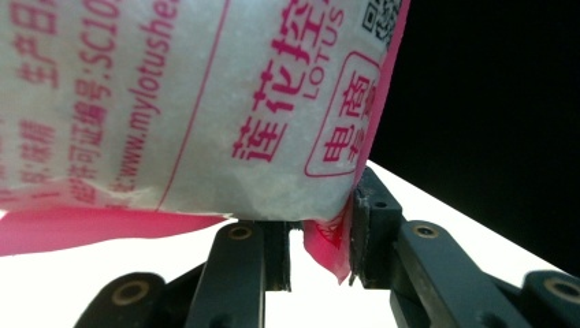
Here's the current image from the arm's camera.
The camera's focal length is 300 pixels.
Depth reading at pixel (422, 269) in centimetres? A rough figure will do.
6cm

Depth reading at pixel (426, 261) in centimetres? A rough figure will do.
6cm

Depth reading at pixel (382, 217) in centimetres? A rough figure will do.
7cm

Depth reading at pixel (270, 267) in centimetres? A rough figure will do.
8cm

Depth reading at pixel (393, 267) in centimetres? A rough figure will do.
8cm

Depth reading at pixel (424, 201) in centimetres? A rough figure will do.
30cm

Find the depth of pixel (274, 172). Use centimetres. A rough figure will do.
7cm

